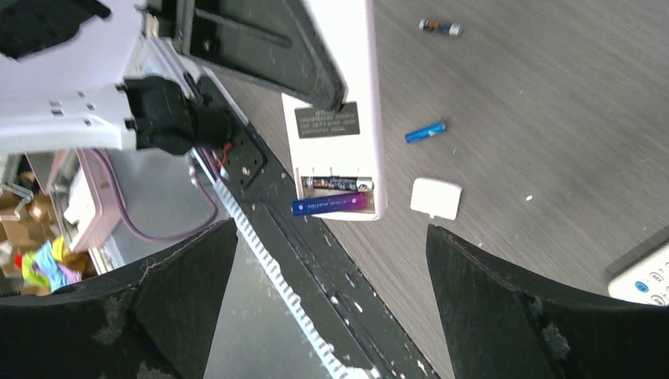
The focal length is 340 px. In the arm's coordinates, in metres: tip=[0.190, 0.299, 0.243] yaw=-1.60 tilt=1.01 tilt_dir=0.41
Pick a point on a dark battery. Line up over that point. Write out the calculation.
Dark battery: pixel (356, 185)
Spot straight below the gripper: (380, 220)
Gap right in the image ≈ -0.011 m
Gap up in the image ≈ 0.020 m
Image right, in the arm's axes = (cos(yaw), sin(yaw)) = (cos(-1.60), sin(-1.60)) = (-0.029, -1.000)
Image up, in the arm's axes = (-sin(yaw), cos(yaw)) = (1.000, -0.029)
Move = gap right × image right + gap up × image up = -0.011 × (-0.029, -1.000) + 0.020 × (1.000, -0.029) = (0.020, 0.010) m
New position = tip + move = (0.190, 0.299) + (0.020, 0.010) = (0.210, 0.309) m
Distance to move = √(0.020² + 0.010²) = 0.022 m
Lined up before moving (within 0.02 m)? 0.022 ≥ 0.02, so no
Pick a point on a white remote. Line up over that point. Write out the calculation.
White remote: pixel (640, 286)
Spot straight below the gripper: (380, 220)
Gap right in the image ≈ 0.135 m
Gap up in the image ≈ -0.052 m
Image right, in the arm's axes = (cos(yaw), sin(yaw)) = (cos(-1.60), sin(-1.60)) = (-0.029, -1.000)
Image up, in the arm's axes = (-sin(yaw), cos(yaw)) = (1.000, -0.029)
Move = gap right × image right + gap up × image up = 0.135 × (-0.029, -1.000) + (-0.052) × (1.000, -0.029) = (-0.056, -0.133) m
New position = tip + move = (0.190, 0.299) + (-0.056, -0.133) = (0.134, 0.166) m
Distance to move = √((-0.056)² + (-0.133)²) = 0.144 m
Lined up before moving (within 0.02 m)? 0.144 ≥ 0.02, so no
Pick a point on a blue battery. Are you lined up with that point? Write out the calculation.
Blue battery: pixel (435, 129)
Spot straight below the gripper: (380, 220)
Gap right in the image ≈ -0.021 m, after correcting for the viewing angle (in raw pixels, the point is right of the landing spot)
Gap up in the image ≈ 0.077 m
Image right, in the arm's axes = (cos(yaw), sin(yaw)) = (cos(-1.60), sin(-1.60)) = (-0.029, -1.000)
Image up, in the arm's axes = (-sin(yaw), cos(yaw)) = (1.000, -0.029)
Move = gap right × image right + gap up × image up = -0.021 × (-0.029, -1.000) + 0.077 × (1.000, -0.029) = (0.078, 0.019) m
New position = tip + move = (0.190, 0.299) + (0.078, 0.019) = (0.268, 0.318) m
Distance to move = √(0.078² + 0.019²) = 0.080 m
Lined up (within 0.02 m)? 0.080 ≥ 0.02, so no
